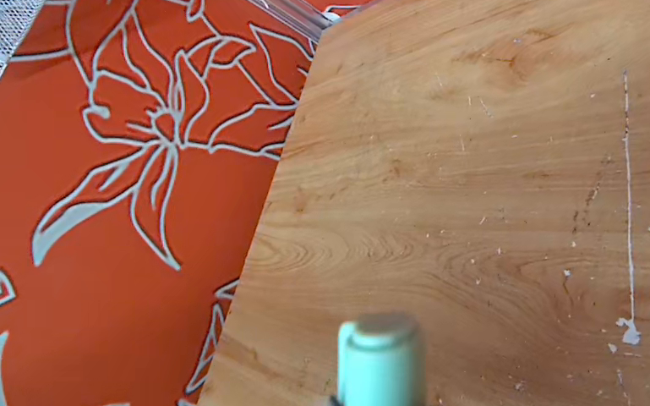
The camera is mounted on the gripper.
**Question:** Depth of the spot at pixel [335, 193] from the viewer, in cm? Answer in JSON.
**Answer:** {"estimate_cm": 68}

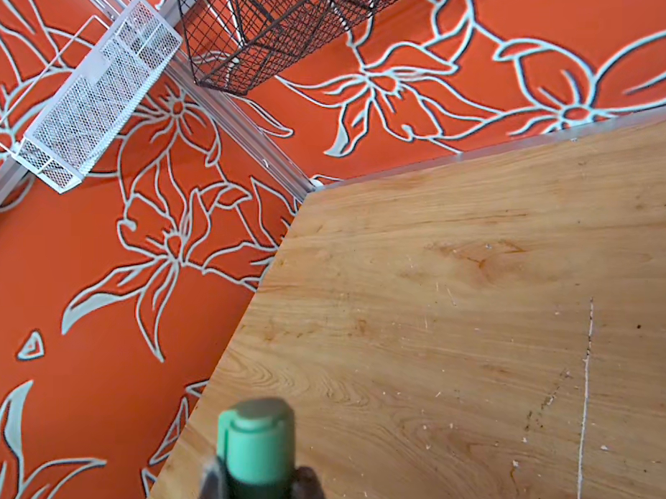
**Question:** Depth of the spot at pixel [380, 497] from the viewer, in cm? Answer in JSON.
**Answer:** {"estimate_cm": 47}

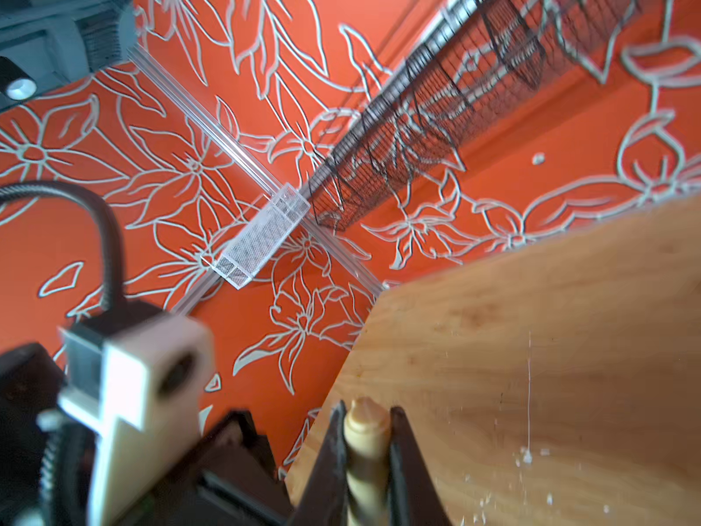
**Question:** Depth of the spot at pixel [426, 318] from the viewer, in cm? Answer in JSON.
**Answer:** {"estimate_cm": 69}

